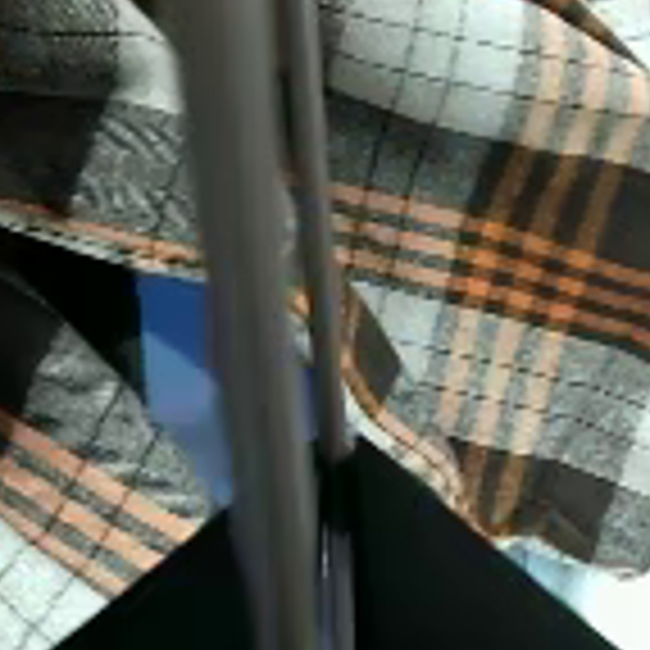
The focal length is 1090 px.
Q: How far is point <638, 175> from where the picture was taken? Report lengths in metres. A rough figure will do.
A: roughly 0.33 m
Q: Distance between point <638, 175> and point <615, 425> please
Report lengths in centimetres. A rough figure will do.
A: roughly 8 cm
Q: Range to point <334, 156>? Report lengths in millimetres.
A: roughly 327 mm
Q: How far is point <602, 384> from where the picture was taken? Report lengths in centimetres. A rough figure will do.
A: roughly 36 cm
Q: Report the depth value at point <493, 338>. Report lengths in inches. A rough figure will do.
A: roughly 14 in
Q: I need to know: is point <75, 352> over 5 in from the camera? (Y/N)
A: Y
